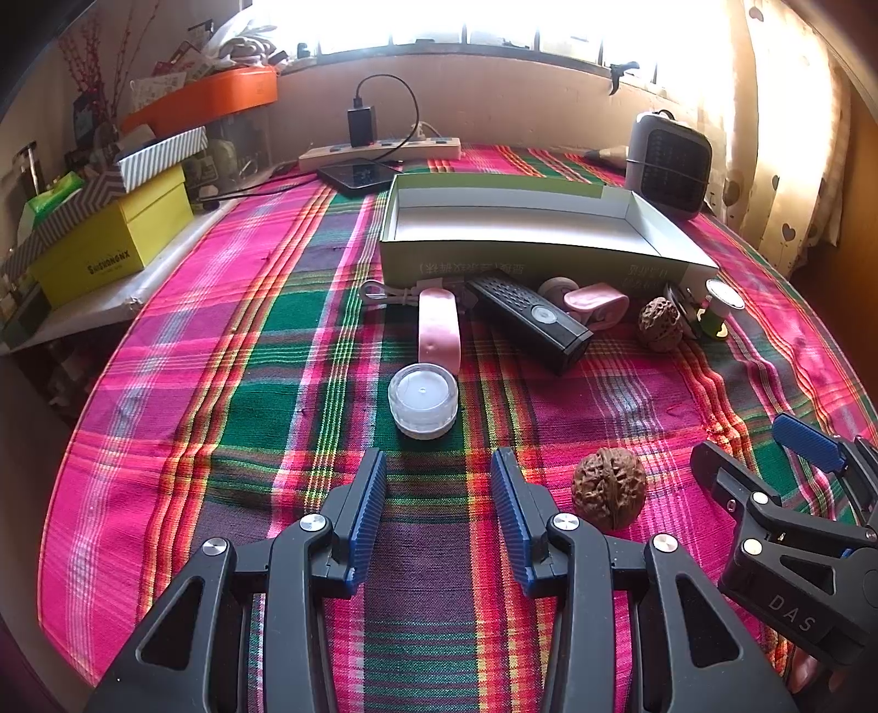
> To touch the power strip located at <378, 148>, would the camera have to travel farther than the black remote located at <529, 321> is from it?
yes
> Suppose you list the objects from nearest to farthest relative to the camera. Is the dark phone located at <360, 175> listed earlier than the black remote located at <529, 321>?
no
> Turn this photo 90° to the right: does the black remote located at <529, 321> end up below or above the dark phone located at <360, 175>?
below
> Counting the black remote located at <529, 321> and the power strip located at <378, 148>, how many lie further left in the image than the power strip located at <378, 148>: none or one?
none
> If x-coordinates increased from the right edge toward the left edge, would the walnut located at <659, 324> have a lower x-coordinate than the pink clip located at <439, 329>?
yes
